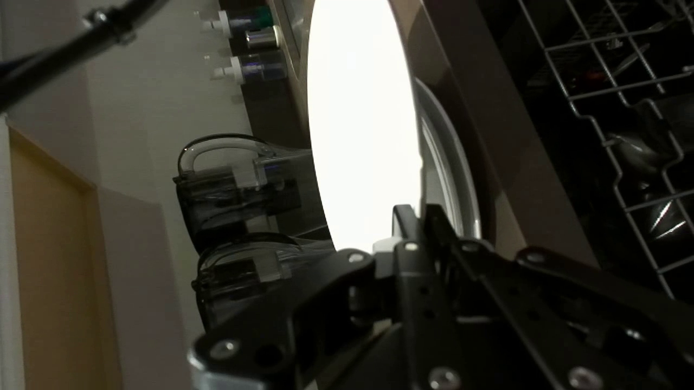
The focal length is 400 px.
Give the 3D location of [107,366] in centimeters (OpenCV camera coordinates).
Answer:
(-43.7, 30.8, 71.6)

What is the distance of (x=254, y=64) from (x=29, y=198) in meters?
0.479

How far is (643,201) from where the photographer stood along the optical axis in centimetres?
36.2

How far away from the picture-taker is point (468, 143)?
0.255 metres

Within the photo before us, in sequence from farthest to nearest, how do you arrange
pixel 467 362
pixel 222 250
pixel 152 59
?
pixel 152 59 → pixel 222 250 → pixel 467 362

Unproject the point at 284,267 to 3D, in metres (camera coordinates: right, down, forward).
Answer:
(-0.109, 0.120, 0.667)

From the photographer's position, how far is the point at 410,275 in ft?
0.347

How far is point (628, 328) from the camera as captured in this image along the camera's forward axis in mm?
100

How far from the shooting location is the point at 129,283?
772 millimetres

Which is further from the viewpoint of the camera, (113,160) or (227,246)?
(113,160)

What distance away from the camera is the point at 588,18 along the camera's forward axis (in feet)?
1.342

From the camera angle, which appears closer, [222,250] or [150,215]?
[222,250]

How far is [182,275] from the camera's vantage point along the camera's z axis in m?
0.793

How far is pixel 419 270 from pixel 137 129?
0.915 metres

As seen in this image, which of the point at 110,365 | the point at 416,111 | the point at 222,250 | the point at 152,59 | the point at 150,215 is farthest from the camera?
the point at 152,59

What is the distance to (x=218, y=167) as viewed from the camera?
2.314ft

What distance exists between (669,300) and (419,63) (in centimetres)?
22.9

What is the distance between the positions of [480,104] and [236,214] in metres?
0.551

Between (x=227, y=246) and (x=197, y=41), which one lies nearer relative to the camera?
(x=227, y=246)

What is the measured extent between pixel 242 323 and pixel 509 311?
6.2 cm

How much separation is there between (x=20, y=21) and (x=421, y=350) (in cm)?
127.2

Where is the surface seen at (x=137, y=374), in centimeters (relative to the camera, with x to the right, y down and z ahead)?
(-38.7, 32.7, 72.9)

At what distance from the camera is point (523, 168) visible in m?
0.242
